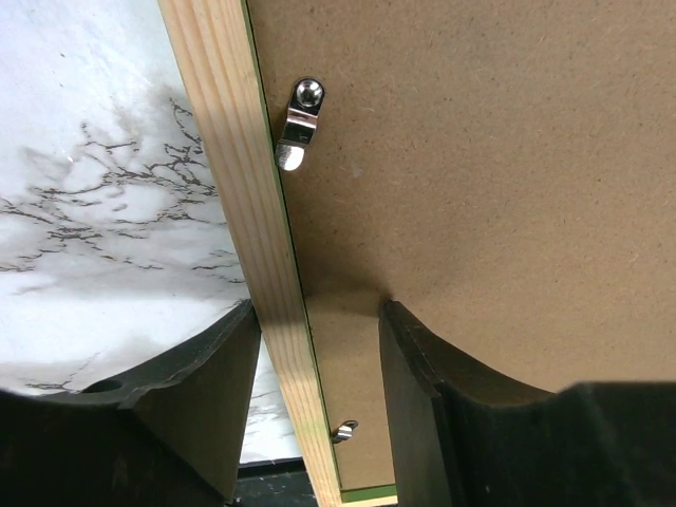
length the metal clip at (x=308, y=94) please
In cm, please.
Roughly 2.6 cm at its longest.
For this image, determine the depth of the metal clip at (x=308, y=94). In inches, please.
Maybe 4.1 in.
